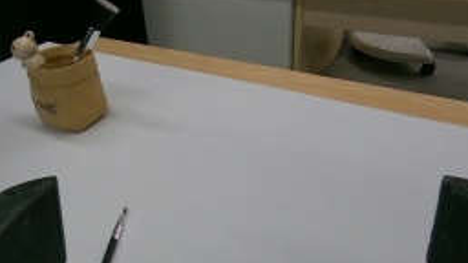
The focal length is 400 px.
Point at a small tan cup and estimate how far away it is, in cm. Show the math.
Location: (66, 86)
Opposite edges: (33, 98), (99, 80)
Size in the image = sqrt((99 - 33)**2 + (98 - 80)**2) = 68 px
Physical size ~ 7.3 cm
Distance = focal length * physical size / size in the image = 400 * 7.3 / 68 = 42.9 cm
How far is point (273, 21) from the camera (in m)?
1.558
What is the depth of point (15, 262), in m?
0.071
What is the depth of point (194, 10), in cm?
169.9
